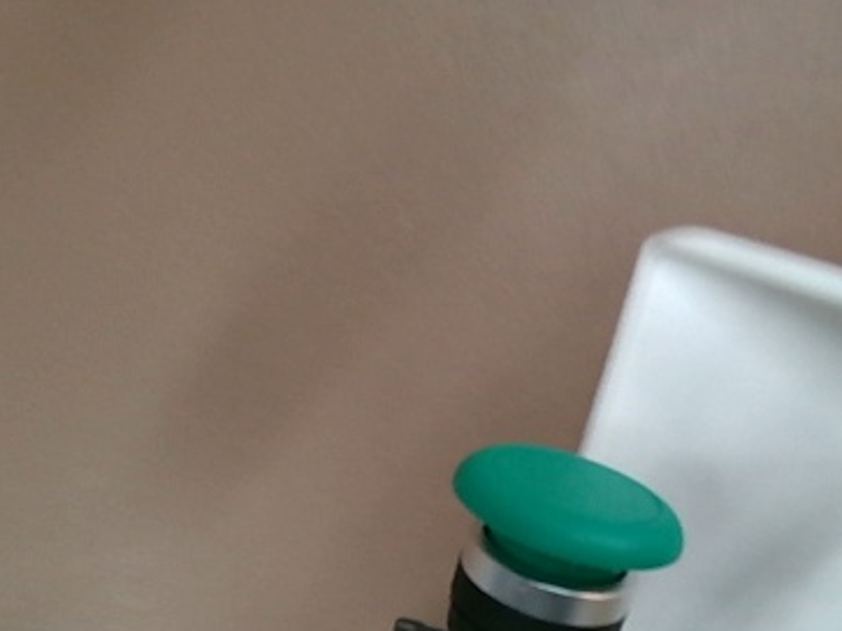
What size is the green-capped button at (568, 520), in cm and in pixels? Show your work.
Actual span: about 3.7 cm
Edge pixels: (458, 493), (681, 548)
Span in pixels = sqrt((681 - 458)^2 + (548 - 493)^2) = 230 px
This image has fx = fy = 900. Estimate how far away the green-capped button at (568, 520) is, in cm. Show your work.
Depth = focal length * actual span / span in pixels = 900 * 3.7 / 230 = 14.5 cm
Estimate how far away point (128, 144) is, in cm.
28.6
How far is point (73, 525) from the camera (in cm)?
32.1
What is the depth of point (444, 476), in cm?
30.0
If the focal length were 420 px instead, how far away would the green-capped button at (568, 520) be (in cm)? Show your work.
Depth = focal length * actual span / span in pixels = 420 * 3.7 / 230 = 6.8 cm
